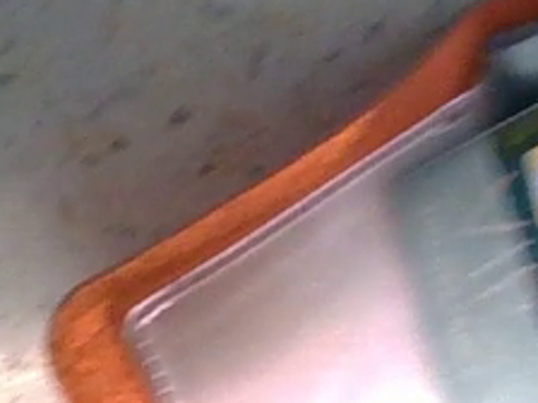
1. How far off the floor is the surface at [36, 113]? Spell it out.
zero centimetres
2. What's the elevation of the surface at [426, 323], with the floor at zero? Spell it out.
two centimetres
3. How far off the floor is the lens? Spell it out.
twelve centimetres
